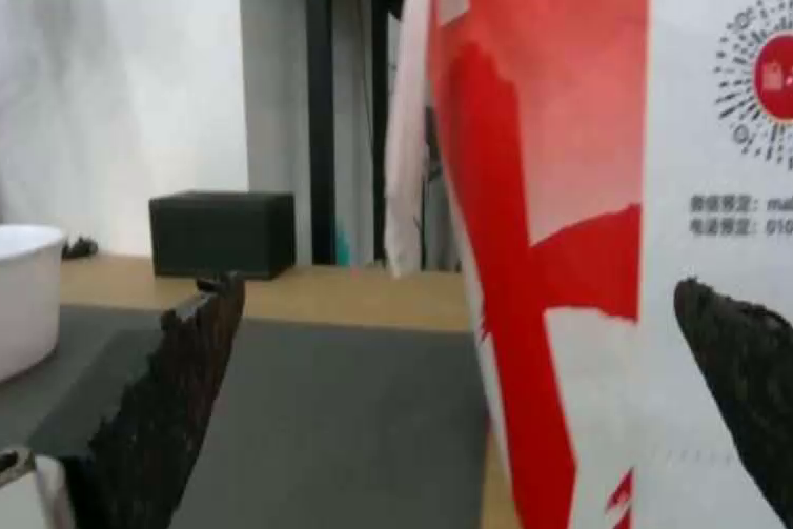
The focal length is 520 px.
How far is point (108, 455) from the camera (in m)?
0.077
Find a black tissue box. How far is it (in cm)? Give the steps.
Position in the image: (204, 234)
Opposite edges: (152, 233), (295, 236)
Apparent size = sqrt((295 - 152)**2 + (236 - 233)**2) = 143 px
True size ~ 22.9 cm
Depth = focal length * true size / apparent size = 520 * 22.9 / 143 = 83.3 cm
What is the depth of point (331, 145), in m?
1.027
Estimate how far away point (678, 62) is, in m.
0.179
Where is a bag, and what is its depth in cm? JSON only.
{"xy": [671, 92], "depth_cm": 18.0}
